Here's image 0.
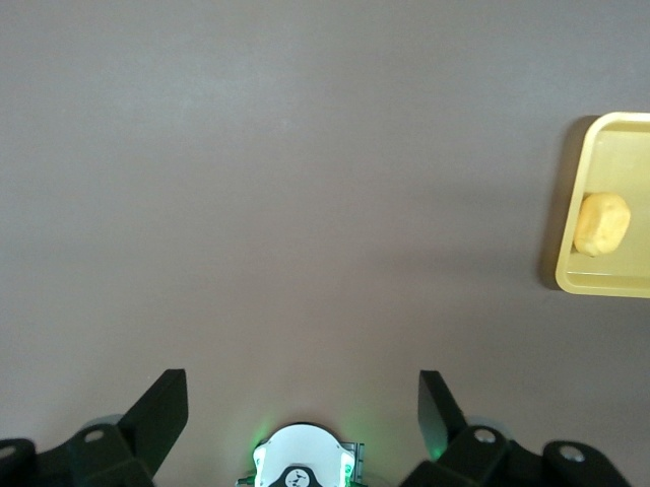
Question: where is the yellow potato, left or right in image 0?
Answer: right

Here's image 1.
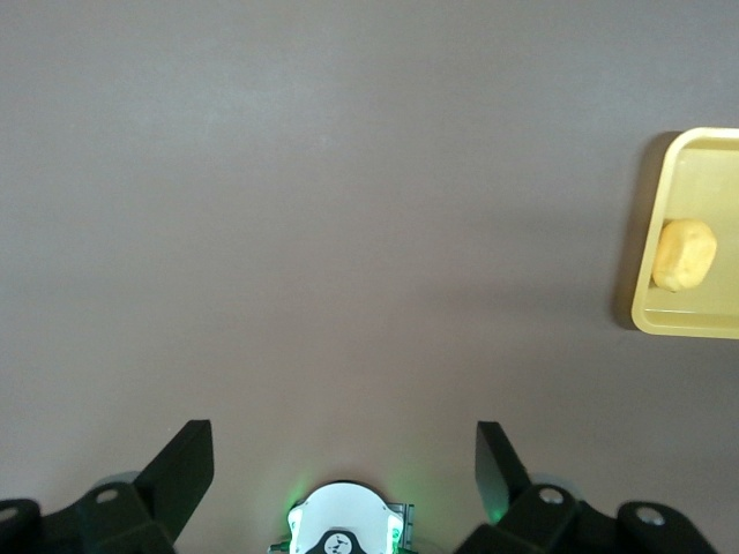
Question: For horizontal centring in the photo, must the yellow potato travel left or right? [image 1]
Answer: left

